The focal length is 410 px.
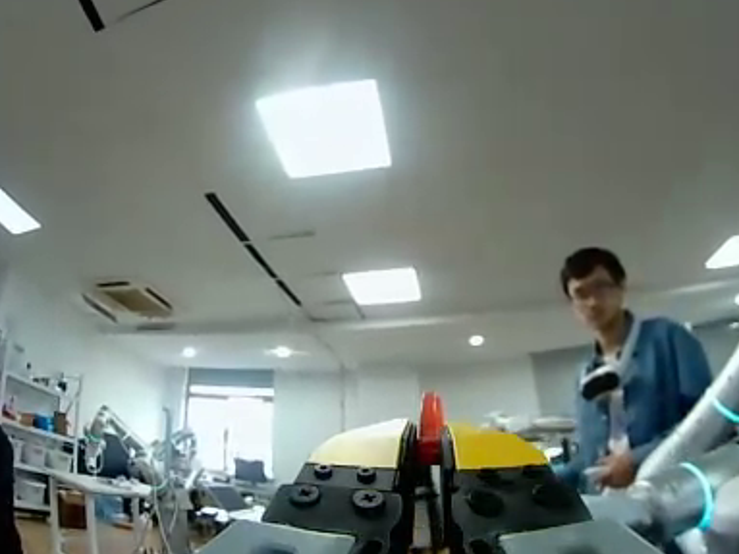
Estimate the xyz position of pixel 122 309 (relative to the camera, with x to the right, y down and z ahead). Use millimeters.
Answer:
(-2860, 418, 4081)

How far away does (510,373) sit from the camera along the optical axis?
508.4 centimetres

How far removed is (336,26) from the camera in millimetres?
1432

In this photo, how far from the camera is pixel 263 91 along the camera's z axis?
68.30 inches

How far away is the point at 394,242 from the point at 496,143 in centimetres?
111.4

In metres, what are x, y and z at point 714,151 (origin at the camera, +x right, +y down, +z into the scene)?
(2.215, -0.795, 1.856)

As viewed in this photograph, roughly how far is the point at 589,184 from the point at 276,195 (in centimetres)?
197.7

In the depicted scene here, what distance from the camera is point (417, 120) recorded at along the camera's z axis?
6.251 feet

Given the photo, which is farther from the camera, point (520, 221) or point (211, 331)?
point (211, 331)

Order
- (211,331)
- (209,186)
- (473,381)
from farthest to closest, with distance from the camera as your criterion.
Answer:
(473,381) → (211,331) → (209,186)

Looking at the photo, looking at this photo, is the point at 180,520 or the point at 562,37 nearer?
the point at 562,37

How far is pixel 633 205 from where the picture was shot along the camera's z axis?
2451 millimetres

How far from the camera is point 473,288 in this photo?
359.3 cm

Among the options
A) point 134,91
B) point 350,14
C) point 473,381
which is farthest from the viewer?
point 473,381

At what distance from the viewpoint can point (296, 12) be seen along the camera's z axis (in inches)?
53.93

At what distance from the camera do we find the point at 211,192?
240.2cm

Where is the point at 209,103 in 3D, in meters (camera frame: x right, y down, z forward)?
(-0.819, -0.827, 1.782)

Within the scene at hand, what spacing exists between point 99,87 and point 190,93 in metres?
0.546

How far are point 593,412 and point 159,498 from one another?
277.4 cm

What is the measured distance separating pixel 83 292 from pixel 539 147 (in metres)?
4.528

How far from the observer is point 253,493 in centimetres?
487.5

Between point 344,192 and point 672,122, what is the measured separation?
2004 millimetres

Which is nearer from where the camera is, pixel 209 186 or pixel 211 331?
pixel 209 186
